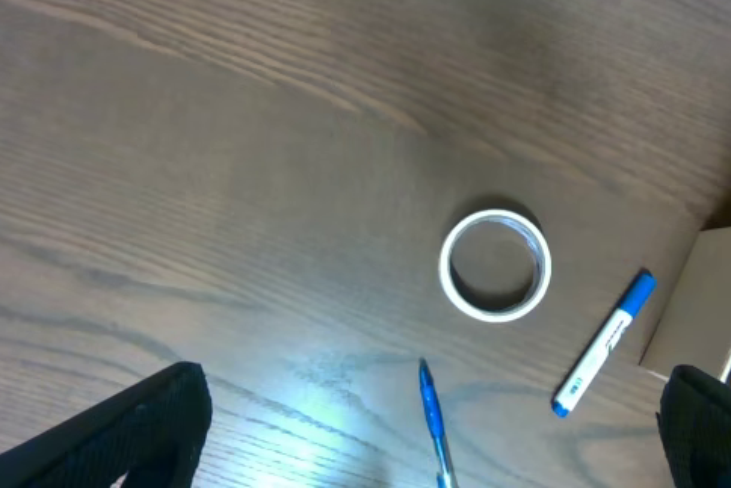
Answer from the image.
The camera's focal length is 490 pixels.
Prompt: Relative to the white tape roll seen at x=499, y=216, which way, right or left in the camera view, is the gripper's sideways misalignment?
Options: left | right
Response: left

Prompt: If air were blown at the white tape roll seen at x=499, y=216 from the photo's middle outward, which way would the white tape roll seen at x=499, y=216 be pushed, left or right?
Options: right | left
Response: right

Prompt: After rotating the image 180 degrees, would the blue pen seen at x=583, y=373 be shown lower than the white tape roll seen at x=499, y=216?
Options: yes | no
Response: no

